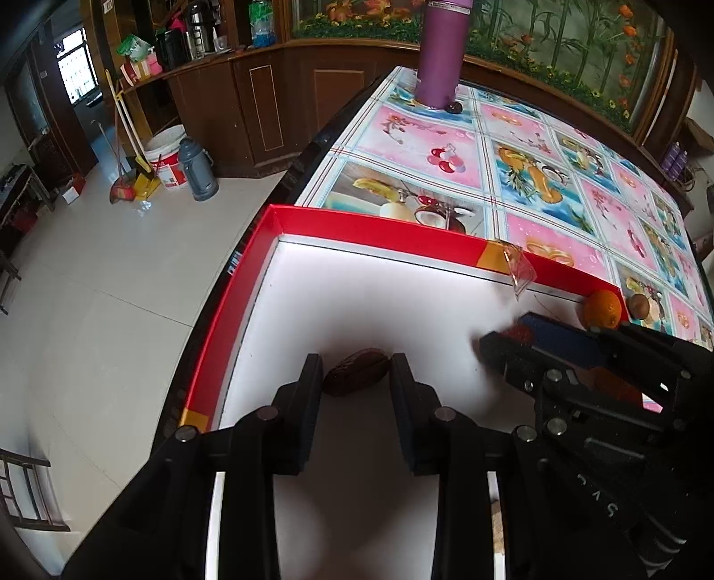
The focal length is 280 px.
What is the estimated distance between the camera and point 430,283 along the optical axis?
15.3 cm

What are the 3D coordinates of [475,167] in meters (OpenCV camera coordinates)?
(0.121, -0.127, 0.235)

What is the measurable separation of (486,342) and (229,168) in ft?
5.081

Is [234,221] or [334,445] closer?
[334,445]

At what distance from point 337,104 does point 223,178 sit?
0.768 metres

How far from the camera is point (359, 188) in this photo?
19.5 cm

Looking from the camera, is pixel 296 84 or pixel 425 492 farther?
pixel 296 84

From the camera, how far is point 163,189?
1.335 meters

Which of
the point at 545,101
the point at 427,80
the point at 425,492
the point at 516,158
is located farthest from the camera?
the point at 545,101

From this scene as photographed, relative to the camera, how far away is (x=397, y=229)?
0.464 feet

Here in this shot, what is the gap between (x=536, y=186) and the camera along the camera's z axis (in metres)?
0.229

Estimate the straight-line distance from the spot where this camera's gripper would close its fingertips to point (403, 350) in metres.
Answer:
0.026

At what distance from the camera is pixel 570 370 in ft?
0.270

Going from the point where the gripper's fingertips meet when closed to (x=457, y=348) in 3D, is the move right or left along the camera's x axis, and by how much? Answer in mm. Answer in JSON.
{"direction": "right", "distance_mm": 54}

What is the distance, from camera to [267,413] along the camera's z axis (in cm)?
7.4

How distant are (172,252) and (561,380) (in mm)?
1398

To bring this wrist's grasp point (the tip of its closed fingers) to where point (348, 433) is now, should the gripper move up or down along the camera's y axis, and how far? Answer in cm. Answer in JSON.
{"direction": "down", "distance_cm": 2.8}

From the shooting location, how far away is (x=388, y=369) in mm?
118

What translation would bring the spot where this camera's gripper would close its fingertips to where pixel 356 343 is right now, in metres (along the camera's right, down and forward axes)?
(0.001, -0.010, 0.003)

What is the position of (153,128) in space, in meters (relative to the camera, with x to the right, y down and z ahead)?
(-1.272, -1.048, 1.146)

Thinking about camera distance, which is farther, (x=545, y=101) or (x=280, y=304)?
(x=545, y=101)

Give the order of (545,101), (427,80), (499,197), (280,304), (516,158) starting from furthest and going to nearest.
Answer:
(545,101) → (427,80) → (516,158) → (499,197) → (280,304)

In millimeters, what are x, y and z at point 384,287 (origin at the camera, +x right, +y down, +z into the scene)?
(17, -4, 149)

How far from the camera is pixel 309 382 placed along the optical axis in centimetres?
9.3

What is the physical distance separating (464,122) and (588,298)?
0.275 metres

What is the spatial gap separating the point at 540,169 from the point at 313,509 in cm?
37.8

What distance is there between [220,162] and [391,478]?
5.202ft
